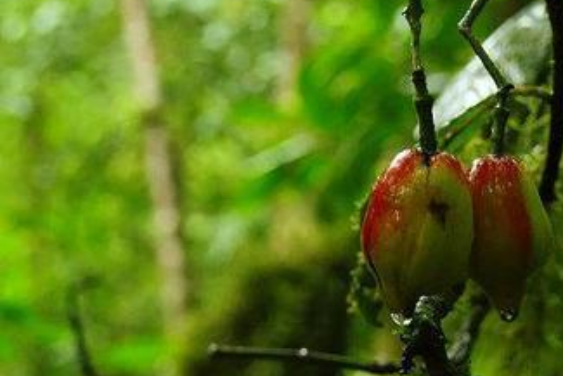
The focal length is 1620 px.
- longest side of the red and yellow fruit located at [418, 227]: 3 cm
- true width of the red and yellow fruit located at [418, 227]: 2 cm
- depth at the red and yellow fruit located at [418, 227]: 30 cm
